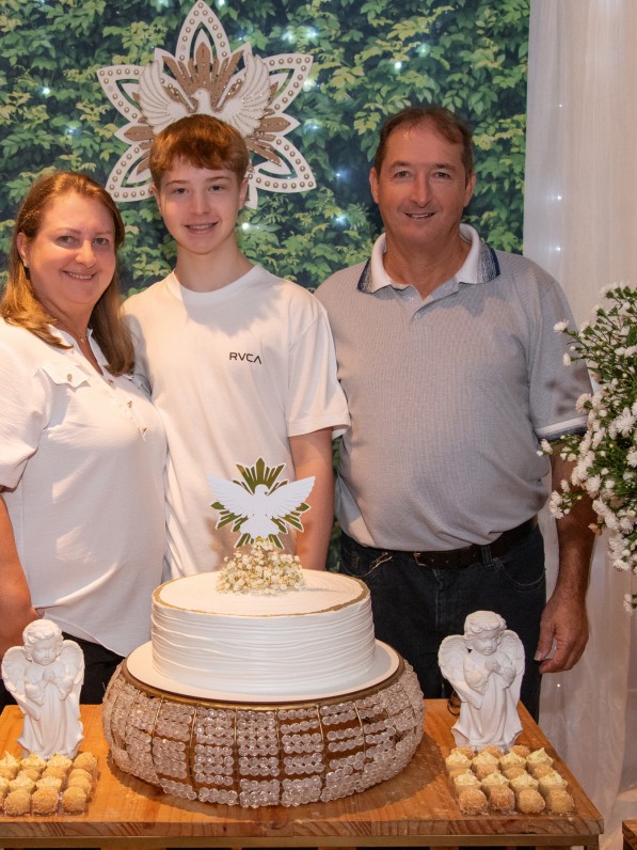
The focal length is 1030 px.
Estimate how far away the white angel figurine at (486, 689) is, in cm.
168.8
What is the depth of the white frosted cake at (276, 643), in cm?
156.2
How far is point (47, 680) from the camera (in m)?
1.672
